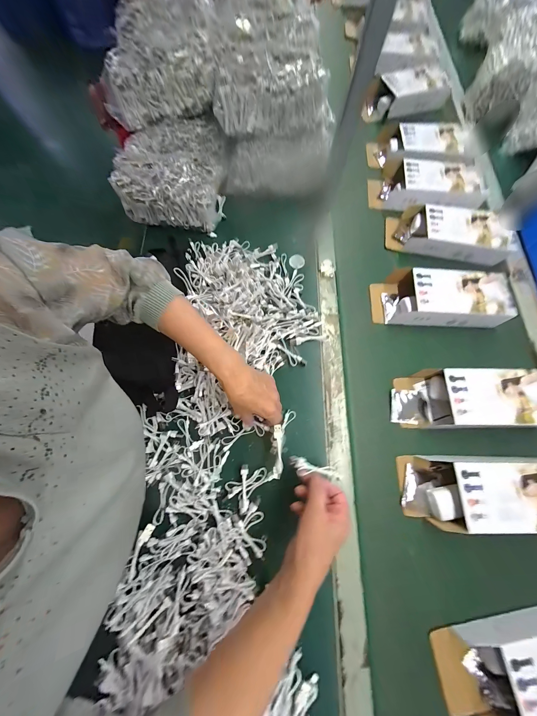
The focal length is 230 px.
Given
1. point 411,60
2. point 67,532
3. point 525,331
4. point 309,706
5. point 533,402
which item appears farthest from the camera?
point 411,60

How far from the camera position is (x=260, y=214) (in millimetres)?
582

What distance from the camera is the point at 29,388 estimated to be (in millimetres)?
189

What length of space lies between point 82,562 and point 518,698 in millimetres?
546

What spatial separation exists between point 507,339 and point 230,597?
2.333 feet

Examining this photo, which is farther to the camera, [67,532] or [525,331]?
[525,331]

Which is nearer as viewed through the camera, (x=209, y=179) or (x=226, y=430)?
(x=226, y=430)

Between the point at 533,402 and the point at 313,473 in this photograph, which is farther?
the point at 533,402

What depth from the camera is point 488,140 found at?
2.183 feet

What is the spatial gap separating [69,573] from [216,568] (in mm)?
205

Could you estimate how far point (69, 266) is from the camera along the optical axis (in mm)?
229

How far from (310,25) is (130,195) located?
0.49m

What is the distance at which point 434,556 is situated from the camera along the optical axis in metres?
0.44

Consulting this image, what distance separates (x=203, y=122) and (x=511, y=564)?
40.77 inches

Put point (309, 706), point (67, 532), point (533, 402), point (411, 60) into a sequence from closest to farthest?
point (67, 532)
point (309, 706)
point (533, 402)
point (411, 60)

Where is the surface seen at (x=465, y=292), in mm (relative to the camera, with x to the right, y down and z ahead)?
(389, -130, 464)

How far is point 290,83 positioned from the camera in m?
0.43

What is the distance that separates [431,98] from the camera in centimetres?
66.3

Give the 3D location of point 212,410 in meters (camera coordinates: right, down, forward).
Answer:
(-0.099, 0.093, 0.414)

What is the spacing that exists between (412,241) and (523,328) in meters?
0.29

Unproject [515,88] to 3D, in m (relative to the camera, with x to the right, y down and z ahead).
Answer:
(0.621, -0.679, 0.588)

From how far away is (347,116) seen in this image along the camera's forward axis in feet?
1.31

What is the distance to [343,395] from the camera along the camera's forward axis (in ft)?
1.47
